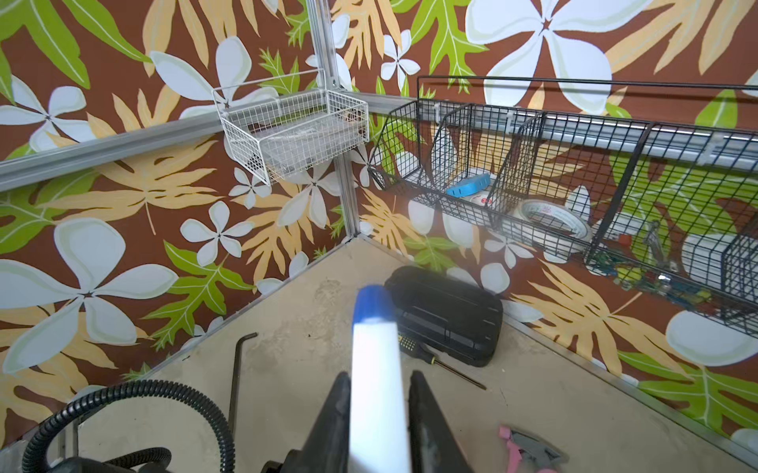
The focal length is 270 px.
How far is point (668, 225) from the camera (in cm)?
35.0
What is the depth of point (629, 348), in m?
0.458
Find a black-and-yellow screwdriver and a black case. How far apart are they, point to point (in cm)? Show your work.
Black-and-yellow screwdriver: at (414, 349), depth ≈ 52.3 cm
Black case: at (448, 312), depth ≈ 52.7 cm
Gap across the image ≈ 9.4 cm
Depth gap = 52.7 - 52.3 = 0.4 cm
Distance = √(gap across the image² + depth gap²) = √(9.4² + 0.4²) = 9.4 cm
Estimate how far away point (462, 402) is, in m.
0.464
